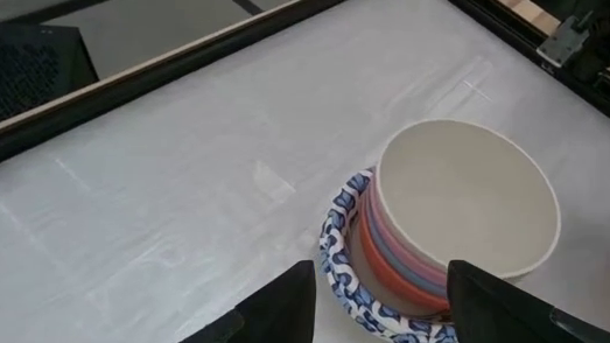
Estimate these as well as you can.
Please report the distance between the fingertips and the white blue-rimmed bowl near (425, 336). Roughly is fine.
I estimate 16 centimeters.
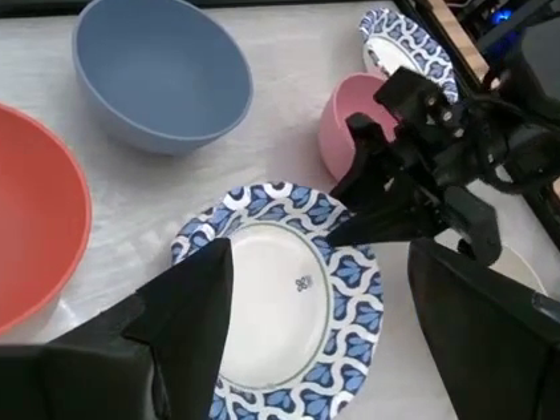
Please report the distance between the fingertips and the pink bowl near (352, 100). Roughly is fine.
I estimate 44 centimeters.
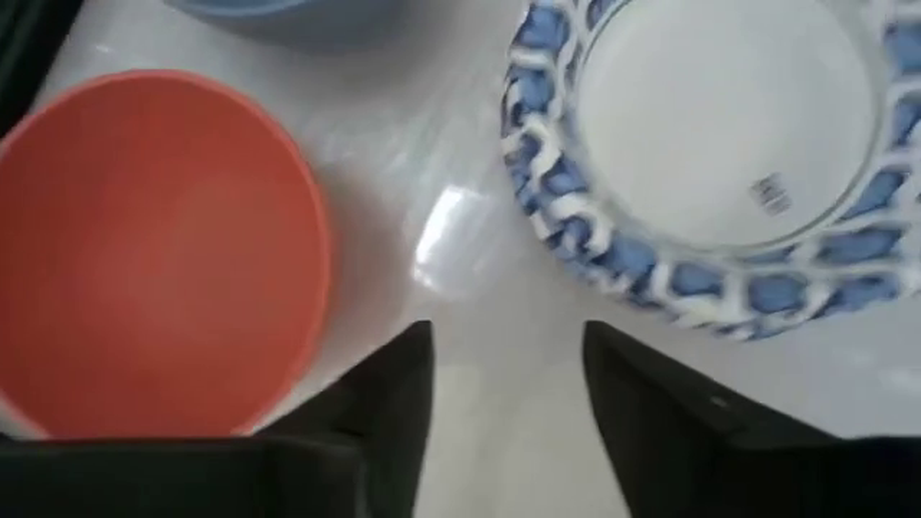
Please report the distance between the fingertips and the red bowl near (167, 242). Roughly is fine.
I estimate 20 centimeters.
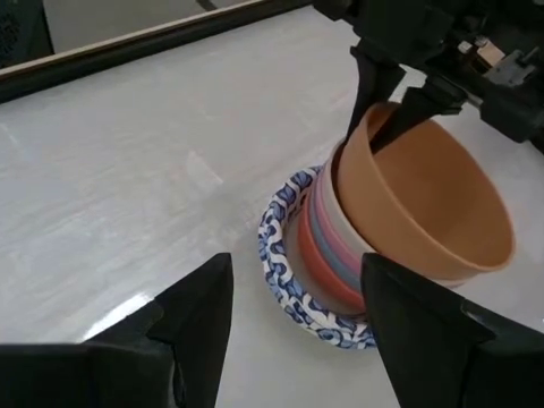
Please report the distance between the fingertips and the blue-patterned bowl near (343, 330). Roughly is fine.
I estimate 16 centimeters.
